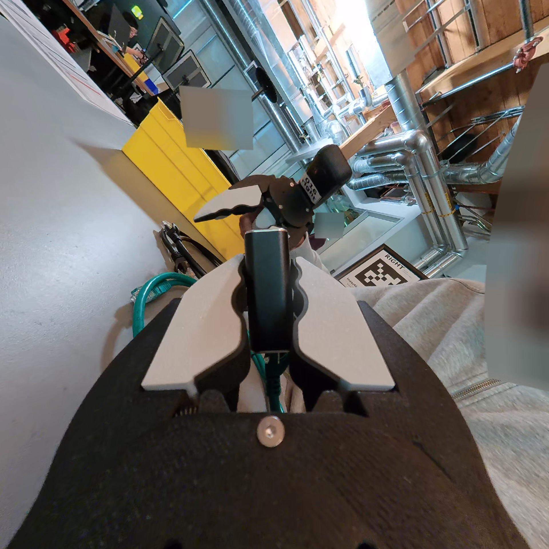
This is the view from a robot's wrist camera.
Is the grey table located at <59, 208> more distant from the camera than 8 centimetres?
Answer: Yep
Give me the range from the camera to the framed marker card located at <383, 273>. Use cm. Number only.
Answer: 99.2
So how far away from us is the yellow bin located at <178, 166> in this picture in cm? Number only.
Answer: 39.3
Could you estimate how far the black switch located at <267, 297> is from the camera in cm? Number only.
Answer: 10.9
Where along the depth axis is pixel <316, 116>, counting from the camera in cm? Number only.
Answer: 427.3
Please verify whether the lens is less than 15 centimetres from pixel <77, 108>.
Answer: Nope
I want to know how far pixel <473, 379> is from the camera. Use cm. Number only.
Answer: 28.8
What is the depth value of pixel <71, 345> in cm? Number only.
Answer: 11.2
